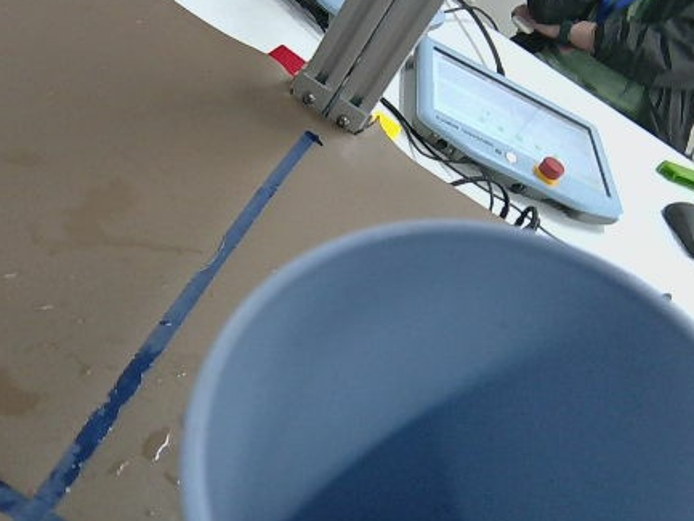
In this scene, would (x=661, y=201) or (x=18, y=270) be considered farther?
(x=661, y=201)

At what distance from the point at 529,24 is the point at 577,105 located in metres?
0.59

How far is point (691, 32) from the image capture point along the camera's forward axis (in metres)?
1.54

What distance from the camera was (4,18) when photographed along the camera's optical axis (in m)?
0.48

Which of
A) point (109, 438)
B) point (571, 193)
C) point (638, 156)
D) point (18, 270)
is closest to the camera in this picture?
point (109, 438)

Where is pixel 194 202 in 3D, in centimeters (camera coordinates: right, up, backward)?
(-9.4, 3.6, -45.9)

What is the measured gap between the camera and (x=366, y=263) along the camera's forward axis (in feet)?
0.51

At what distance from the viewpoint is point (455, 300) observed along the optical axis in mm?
167

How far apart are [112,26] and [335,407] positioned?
17.55 inches

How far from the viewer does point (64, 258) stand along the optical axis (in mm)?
386

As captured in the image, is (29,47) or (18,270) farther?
(29,47)

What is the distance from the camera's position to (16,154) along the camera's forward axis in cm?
41.5

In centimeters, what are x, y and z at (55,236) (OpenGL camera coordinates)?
(-15.4, 1.3, -39.2)

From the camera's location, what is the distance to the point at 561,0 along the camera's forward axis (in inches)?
64.30

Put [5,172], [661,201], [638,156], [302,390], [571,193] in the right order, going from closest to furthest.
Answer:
[302,390] → [5,172] → [571,193] → [661,201] → [638,156]

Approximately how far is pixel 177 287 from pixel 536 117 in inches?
27.70

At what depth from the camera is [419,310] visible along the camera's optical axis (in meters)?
0.17

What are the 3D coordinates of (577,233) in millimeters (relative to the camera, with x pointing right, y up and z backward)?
(278, 33, -890)

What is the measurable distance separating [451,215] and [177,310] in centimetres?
26.4

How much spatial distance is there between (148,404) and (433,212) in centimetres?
29.6

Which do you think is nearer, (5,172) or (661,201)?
(5,172)

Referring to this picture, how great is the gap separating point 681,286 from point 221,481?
0.91 m

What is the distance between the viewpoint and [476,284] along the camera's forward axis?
16.5cm
